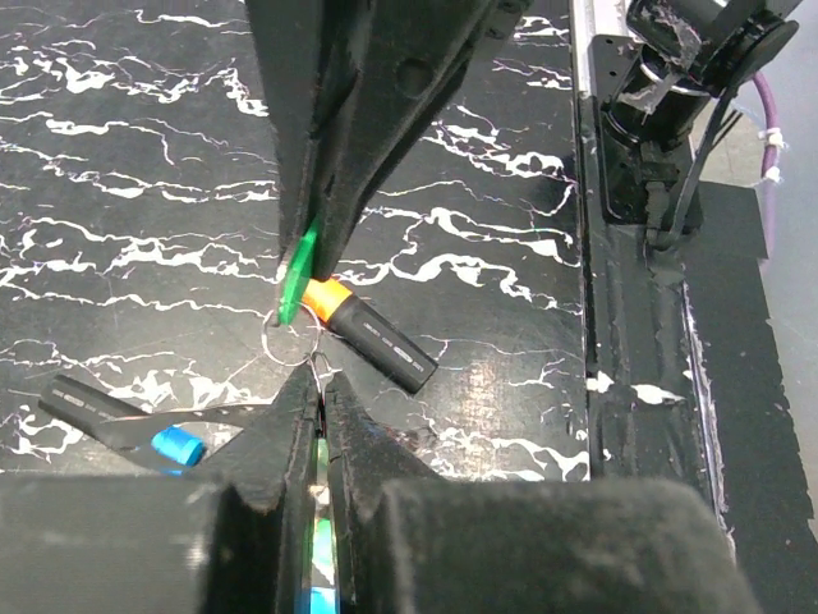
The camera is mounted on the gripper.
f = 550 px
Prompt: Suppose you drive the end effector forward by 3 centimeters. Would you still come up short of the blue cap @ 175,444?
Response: yes

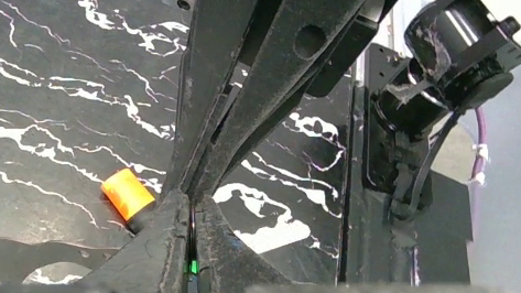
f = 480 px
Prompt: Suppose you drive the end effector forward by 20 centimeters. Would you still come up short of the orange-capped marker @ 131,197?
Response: no

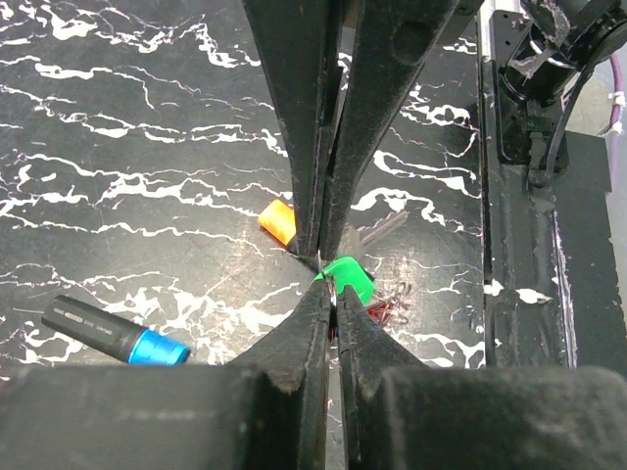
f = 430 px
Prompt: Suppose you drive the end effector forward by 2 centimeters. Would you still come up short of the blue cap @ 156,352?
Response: yes

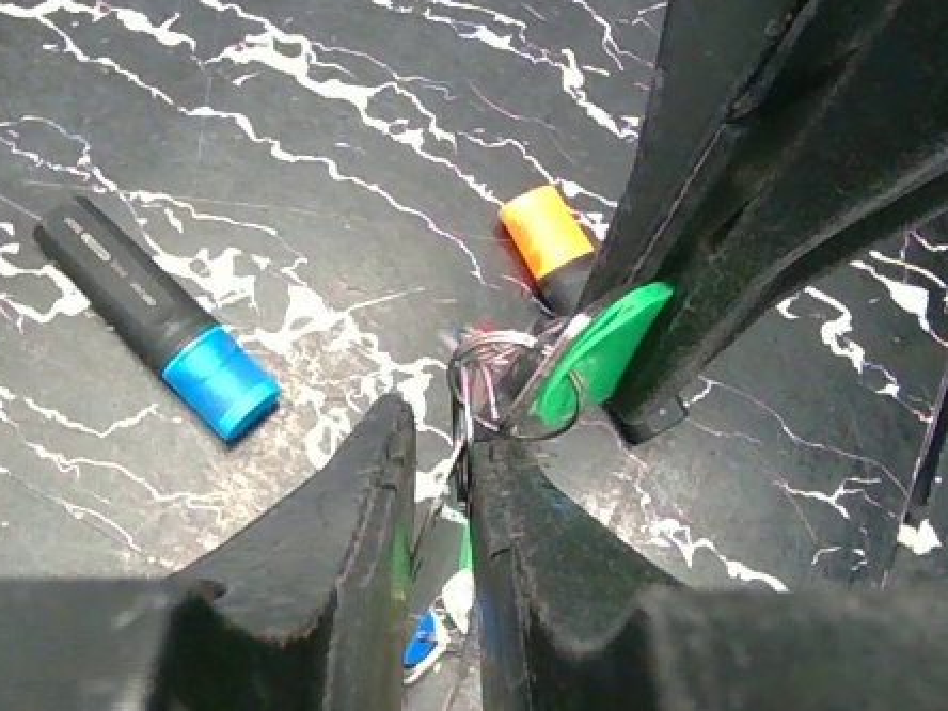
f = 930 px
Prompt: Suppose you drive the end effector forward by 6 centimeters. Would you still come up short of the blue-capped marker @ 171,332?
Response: yes

